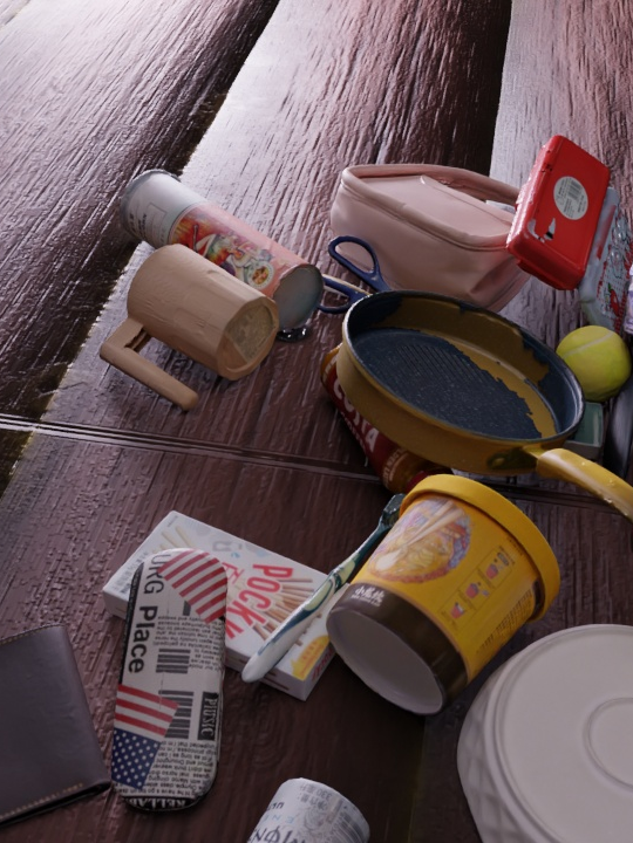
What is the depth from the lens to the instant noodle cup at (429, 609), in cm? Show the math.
Edges: (519, 508), (354, 675)
Real span across the view: about 15.0 cm
Span in the image = sqrt((519 - 354)^2 + (675 - 508)^2) = 235 px
Focal length: about 1080 px
Distance = focal length * real span / span in the image = 1080 * 15.0 / 235 = 68.9 cm
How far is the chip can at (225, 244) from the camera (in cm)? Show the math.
Edges: (124, 186), (316, 310)
Real span across the view: about 21.4 cm
Span in the image = sqrt((316 - 124)^2 + (310 - 186)^2) = 229 px
Distance = focal length * real span / span in the image = 1080 * 21.4 / 229 = 100.9 cm
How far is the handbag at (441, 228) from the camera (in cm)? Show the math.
Edges: (332, 232), (528, 275)
Real span across the view: about 20.0 cm
Span in the image = sqrt((528 - 332)^2 + (275 - 232)^2) = 201 px
Distance = focal length * real span / span in the image = 1080 * 20.0 / 201 = 107.5 cm
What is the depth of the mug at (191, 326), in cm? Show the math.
Edges: (131, 280), (262, 361)
Real span across the view: about 13.1 cm
Span in the image = sqrt((262 - 131)^2 + (361 - 280)^2) = 154 px
Distance = focal length * real span / span in the image = 1080 * 13.1 / 154 = 91.9 cm
